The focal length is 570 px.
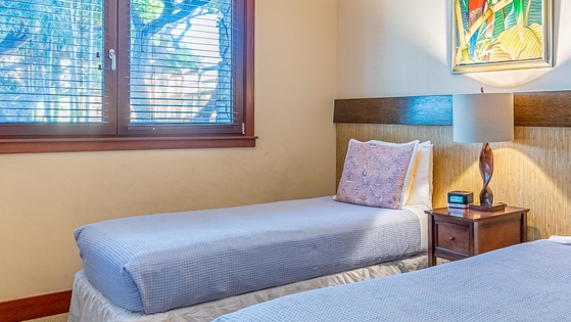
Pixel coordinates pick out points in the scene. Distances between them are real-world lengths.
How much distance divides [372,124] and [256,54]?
94 centimetres

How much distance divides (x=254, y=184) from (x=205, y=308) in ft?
5.42

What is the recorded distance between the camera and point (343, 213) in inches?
125

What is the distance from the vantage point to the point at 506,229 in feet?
9.16

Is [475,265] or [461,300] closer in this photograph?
[461,300]

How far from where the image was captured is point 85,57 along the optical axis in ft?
11.5

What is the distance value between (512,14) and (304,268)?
1749 mm

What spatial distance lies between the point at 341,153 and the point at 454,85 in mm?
1236

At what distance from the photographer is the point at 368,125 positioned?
4073 millimetres

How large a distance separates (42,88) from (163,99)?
68 centimetres

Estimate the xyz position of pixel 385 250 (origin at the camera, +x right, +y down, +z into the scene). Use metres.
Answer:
(0.54, 0.48, 3.00)

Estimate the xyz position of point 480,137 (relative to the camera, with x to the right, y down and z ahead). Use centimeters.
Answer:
(99, -12, 277)

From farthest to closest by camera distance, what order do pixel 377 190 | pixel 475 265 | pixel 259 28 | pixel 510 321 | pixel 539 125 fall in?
pixel 259 28, pixel 377 190, pixel 539 125, pixel 475 265, pixel 510 321

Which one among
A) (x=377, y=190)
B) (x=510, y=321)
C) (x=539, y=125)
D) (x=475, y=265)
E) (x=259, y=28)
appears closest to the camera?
(x=510, y=321)

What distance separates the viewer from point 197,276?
2.47 metres

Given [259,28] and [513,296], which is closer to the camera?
[513,296]

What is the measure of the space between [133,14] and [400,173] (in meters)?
1.88

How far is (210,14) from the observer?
3919mm

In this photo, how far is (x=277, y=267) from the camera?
8.70 ft

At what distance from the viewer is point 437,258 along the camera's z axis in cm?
296

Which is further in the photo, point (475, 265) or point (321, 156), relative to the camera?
point (321, 156)

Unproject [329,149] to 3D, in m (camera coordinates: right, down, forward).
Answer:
(0.35, -0.09, 4.44)

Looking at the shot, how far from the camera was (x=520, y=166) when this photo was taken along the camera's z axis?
9.68 feet
